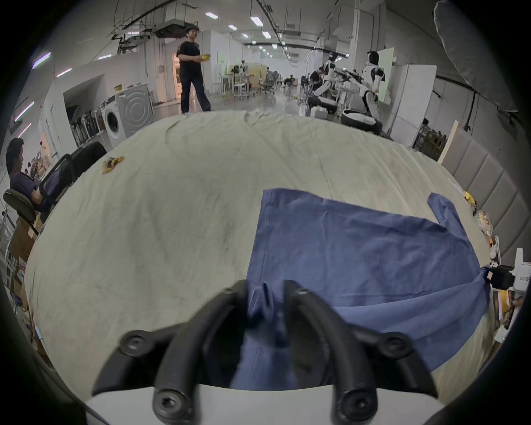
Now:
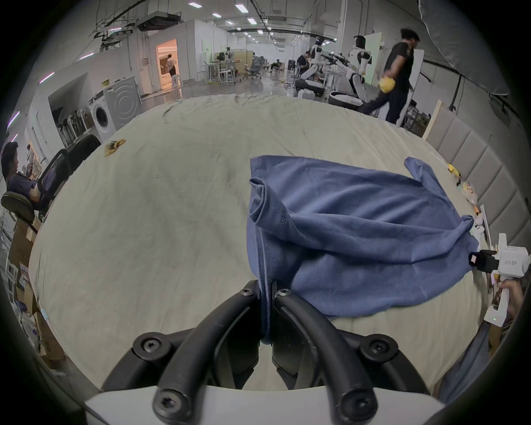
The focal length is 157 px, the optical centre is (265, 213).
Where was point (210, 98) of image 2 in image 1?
[218, 114]
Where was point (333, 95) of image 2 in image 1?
[345, 113]
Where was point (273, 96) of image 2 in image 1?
[286, 116]
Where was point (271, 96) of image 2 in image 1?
[284, 116]
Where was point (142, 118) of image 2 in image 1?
[146, 132]
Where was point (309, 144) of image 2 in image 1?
[328, 183]
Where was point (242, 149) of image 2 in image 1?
[246, 190]
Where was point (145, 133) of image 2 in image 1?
[144, 152]
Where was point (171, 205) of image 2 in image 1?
[157, 266]
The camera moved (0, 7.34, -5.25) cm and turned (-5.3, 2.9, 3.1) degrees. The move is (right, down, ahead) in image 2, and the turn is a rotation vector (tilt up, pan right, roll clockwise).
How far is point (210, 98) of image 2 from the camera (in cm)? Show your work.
Same point in image 1: (218, 114)
Lens distortion: too large to triangulate
Estimated depth ≈ 65.7 cm
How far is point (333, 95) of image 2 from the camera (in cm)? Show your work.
Same point in image 1: (345, 113)
Lens distortion: too large to triangulate
Estimated depth ≈ 210.9 cm
